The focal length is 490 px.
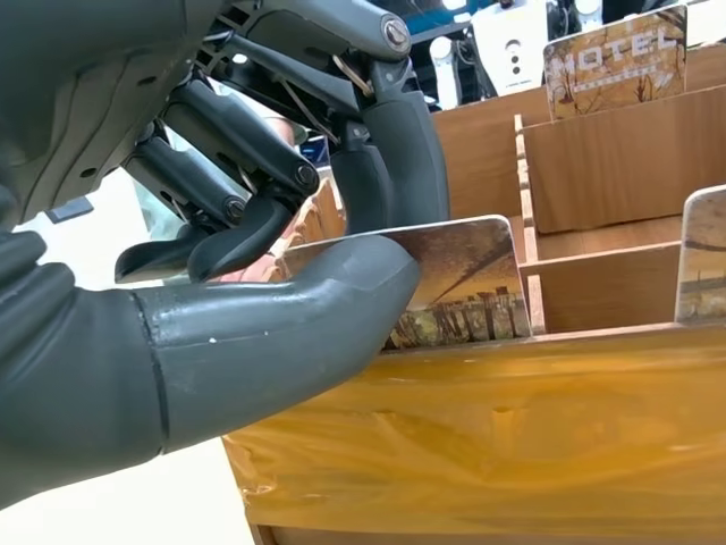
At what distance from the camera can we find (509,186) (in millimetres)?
252

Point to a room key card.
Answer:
[466, 283]

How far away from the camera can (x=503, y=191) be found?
9.98 inches

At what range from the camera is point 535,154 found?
215 mm

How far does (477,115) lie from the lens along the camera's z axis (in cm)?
24.6
